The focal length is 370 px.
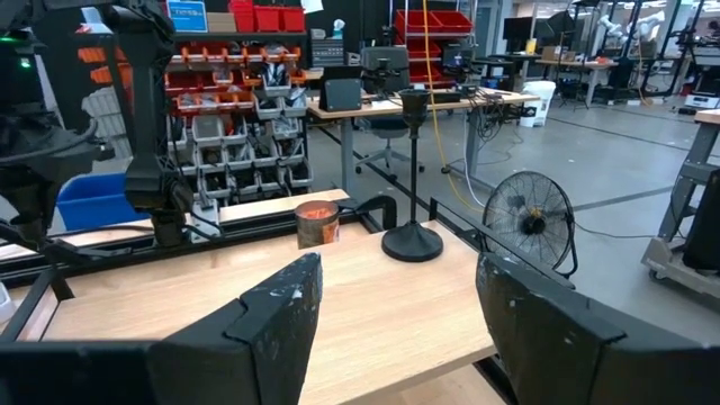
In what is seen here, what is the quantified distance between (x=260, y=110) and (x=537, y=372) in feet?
7.370

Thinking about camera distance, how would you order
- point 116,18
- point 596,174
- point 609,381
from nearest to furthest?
point 609,381 → point 116,18 → point 596,174

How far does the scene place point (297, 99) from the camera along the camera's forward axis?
2203 millimetres

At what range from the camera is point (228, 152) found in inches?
87.29

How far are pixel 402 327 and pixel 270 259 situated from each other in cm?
17.0

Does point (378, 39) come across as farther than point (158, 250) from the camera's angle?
Yes

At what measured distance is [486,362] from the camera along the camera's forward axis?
43.3 centimetres

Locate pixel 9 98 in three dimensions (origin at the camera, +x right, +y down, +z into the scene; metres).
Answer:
(-0.364, -0.110, 0.373)

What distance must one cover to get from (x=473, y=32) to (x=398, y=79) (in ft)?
8.444

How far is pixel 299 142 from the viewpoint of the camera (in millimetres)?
2323

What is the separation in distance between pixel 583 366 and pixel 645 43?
7.308m

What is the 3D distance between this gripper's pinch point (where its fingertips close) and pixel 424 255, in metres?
0.284

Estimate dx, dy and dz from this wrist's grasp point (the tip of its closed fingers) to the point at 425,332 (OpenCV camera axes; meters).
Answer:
(0.042, 0.086, 0.188)

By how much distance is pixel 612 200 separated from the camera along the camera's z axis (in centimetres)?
284.8

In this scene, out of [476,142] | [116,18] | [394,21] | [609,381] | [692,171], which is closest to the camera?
[609,381]

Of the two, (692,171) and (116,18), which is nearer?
(116,18)

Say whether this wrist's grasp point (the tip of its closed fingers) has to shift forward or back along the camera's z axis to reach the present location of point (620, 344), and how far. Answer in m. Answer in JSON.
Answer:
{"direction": "back", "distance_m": 0.053}

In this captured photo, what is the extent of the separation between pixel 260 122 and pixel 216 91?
0.971ft

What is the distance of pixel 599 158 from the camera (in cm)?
382.4

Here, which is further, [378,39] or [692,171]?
[378,39]

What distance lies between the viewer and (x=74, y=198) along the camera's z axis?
2163 millimetres

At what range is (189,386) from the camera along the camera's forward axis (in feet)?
0.137

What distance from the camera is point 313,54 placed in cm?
468.0

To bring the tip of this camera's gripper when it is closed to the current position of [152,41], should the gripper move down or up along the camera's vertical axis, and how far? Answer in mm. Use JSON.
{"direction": "up", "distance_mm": 274}

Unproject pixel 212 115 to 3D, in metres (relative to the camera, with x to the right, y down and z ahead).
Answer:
(-0.870, -0.518, 2.105)

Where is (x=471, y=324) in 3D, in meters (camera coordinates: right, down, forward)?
(0.092, 0.101, 0.304)

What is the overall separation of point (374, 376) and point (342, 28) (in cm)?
509.5
